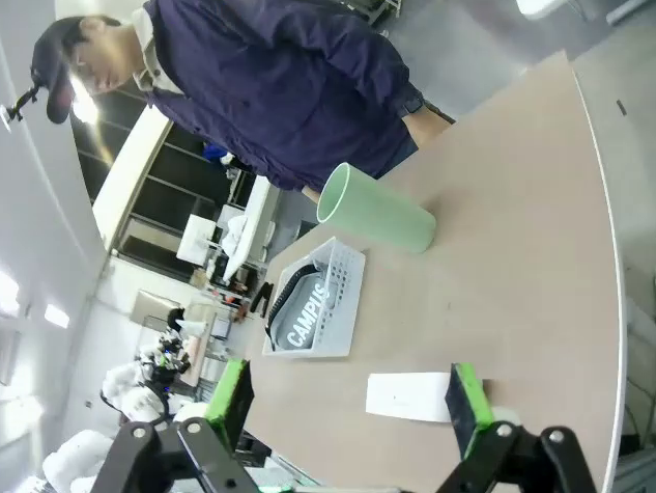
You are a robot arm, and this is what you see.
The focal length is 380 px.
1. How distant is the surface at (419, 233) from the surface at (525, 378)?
They're about 0.272 m apart.
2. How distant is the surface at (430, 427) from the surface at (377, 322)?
They're about 0.256 m apart.
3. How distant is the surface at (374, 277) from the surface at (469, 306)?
They're about 0.309 m apart.
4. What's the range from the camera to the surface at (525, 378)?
About 0.318 m.
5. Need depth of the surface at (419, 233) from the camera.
Close to 0.539 m.
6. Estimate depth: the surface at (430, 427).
0.425 m.
